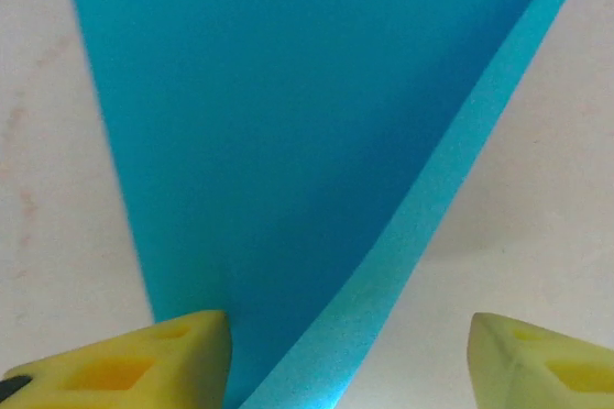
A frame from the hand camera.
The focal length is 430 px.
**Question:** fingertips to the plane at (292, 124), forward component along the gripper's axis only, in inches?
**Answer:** Approximately 0.7 in.

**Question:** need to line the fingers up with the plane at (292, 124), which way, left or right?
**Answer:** Pretty sure it's left.

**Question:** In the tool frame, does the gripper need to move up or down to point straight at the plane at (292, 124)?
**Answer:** You'd move up.

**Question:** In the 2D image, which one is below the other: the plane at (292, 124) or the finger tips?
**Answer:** The finger tips appear below the plane at (292, 124) in the 2D image.

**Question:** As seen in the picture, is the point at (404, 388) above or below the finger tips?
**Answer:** The point at (404, 388) appears below the finger tips in the picture.

